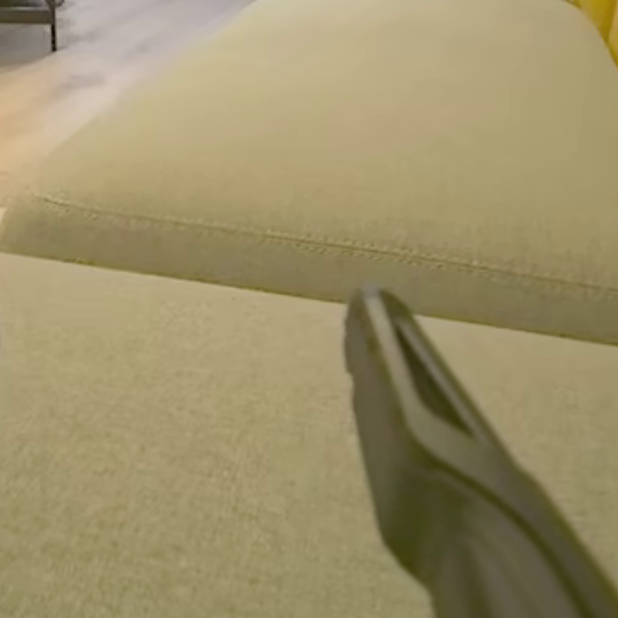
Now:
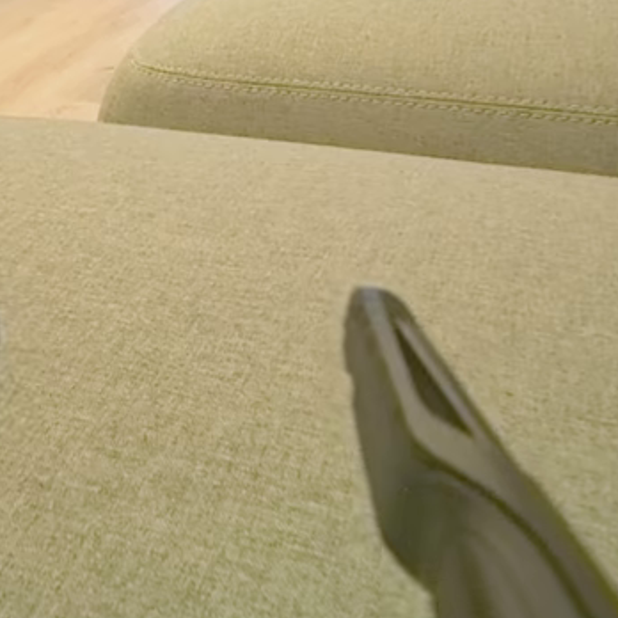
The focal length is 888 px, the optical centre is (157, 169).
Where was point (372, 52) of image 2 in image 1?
[231, 193]
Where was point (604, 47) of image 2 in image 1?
[415, 198]
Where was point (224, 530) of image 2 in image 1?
[91, 580]
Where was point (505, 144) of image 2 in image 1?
[335, 276]
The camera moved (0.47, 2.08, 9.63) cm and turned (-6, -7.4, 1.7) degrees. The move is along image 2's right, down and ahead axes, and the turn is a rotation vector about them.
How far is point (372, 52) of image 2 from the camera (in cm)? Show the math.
Match in image 1: (231, 193)
Lens distortion: small
Corrected for the turn = (231, 193) rotated by (6, 7.4, -1.7) degrees = (348, 95)
Shift in y = 95 - 52 = 43 px
Pixels from centre = 95 - 169 = -74 px
Depth = (focal length · move down - pixels from centre · move ahead) / shift = (888 · 2.08 - (-74) · 9.63) / 43 = (1847.04 - (-712.62)) / 43 = 2559.66 / 43 = 59.5 cm
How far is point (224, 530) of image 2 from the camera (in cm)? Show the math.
Match in image 1: (91, 580)
Lens distortion: small
Corrected for the turn = (91, 580) rotated by (6, 7.4, -1.7) degrees = (217, 472)
Shift in y = 472 - 530 = -58 px
Pixels from centre = 472 - 169 = 303 px
Depth = (focal length · move down - pixels from centre · move ahead) / shift = (888 · 2.08 - 303 · 9.63) / (-58) = (1847.04 - 2917.89) / (-58) = -1070.85 / (-58) = 18.5 cm
